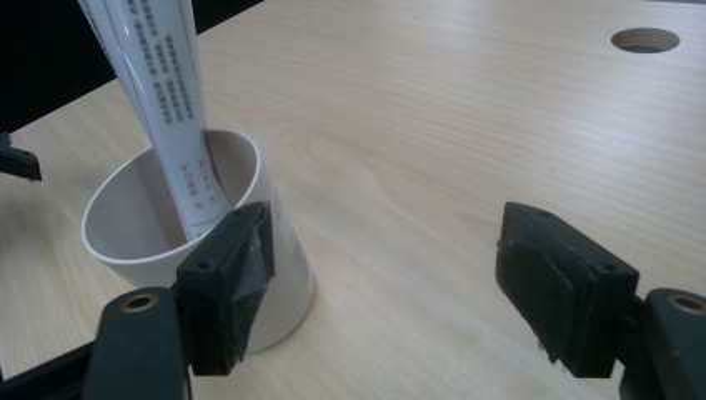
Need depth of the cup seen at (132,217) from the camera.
167 millimeters
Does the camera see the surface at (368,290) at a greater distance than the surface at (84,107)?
no
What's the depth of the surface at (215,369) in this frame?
72 millimeters
